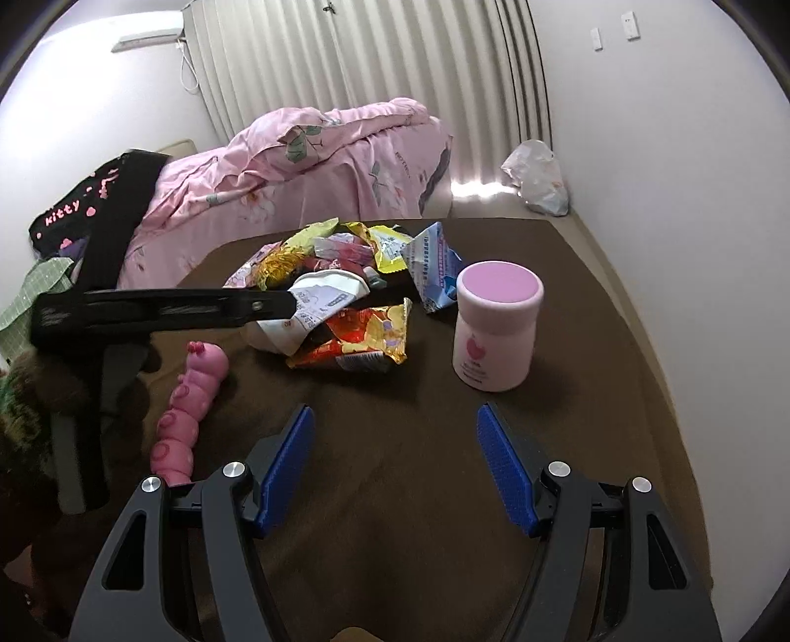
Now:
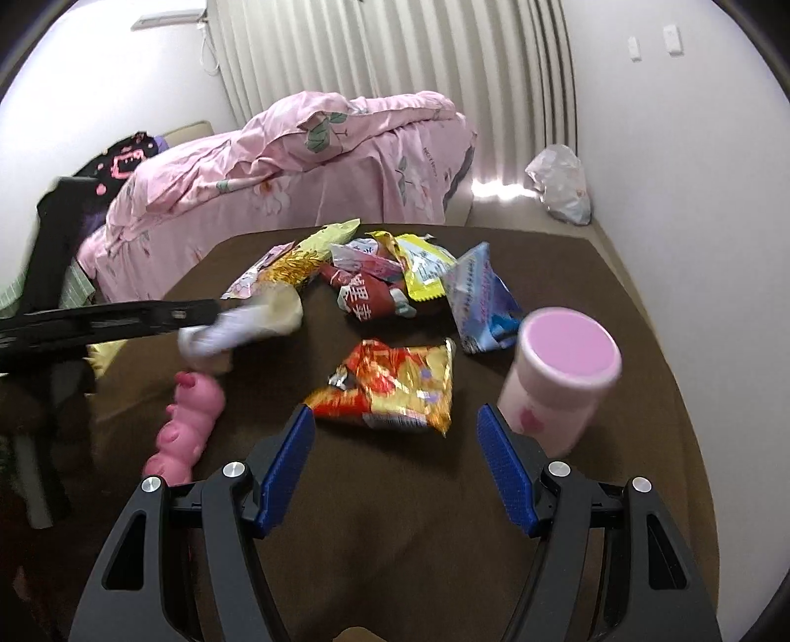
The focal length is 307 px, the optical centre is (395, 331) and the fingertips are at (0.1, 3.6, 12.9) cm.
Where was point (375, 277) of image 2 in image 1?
[352, 261]
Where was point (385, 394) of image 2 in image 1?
[356, 343]
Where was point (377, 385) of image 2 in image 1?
[350, 338]
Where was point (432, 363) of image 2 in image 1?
[393, 317]
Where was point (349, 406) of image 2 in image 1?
[325, 352]
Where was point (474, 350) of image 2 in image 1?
[434, 310]
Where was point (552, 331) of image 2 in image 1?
[486, 274]
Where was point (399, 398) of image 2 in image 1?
[365, 344]
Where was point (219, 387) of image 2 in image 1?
[222, 354]
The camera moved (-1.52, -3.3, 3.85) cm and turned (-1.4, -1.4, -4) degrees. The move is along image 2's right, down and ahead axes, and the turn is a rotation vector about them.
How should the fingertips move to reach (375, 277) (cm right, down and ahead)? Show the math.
Match in image 1: (352, 261)
Lens distortion: too large to triangulate
Depth by eye ~ 25.9 cm
Right of the camera = (x - centre x) * depth / focal length = (375 - 395) * 25.9 / 307 = -1.7 cm
Down from the camera = (y - centre y) * depth / focal length = (277 - 331) * 25.9 / 307 = -4.6 cm
From the fingertips = (right, down, depth) - fingertips = (-1.7, -4.6, 25.9) - (0.1, 3.6, 12.9) = (-1.8, -8.2, 13.0) cm
Between the fingers? no
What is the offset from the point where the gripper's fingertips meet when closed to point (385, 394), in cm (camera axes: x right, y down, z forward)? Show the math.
Match in image 1: (356, 343)
Lens distortion: small
Without the rotation = (356, 343) rotated by (1.4, 1.4, 4) degrees = (363, 333)
Shift in y = 333 - 394 = -61 px
Pixels from centre = 333 - 331 = 2 px
Depth = (focal length * move down - pixels from centre * move ahead) / shift = (307 * (-3.3) - 2 * 3.85) / (-61) = (-1013.1 - 7.7) / (-61) = -1020.8 / (-61) = 16.7 cm
Right of the camera = (x - centre x) * depth / focal length = (385 - 395) * 16.7 / 307 = -0.5 cm
Down from the camera = (y - centre y) * depth / focal length = (394 - 331) * 16.7 / 307 = 3.4 cm
From the fingertips = (right, down, depth) - fingertips = (-0.5, 3.4, 16.7) - (0.1, 3.6, 12.9) = (-0.6, -0.2, 3.8) cm
Between the fingers? no
